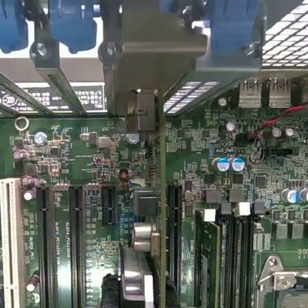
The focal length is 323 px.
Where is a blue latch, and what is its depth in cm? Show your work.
Location: (71, 16)
Edge pixels: (49, 20), (93, 19)
Span in the image = sqrt((93 - 49)^2 + (20 - 19)^2) = 44 px
True span ≈ 1.1 cm
Distance from the camera = focal length * true span / span in the image = 323 * 1.1 / 44 = 8.1 cm
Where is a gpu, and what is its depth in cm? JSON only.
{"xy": [138, 265], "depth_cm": 13.1}
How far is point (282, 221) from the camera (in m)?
0.210
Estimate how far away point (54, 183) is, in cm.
20.5
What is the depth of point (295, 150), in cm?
20.3
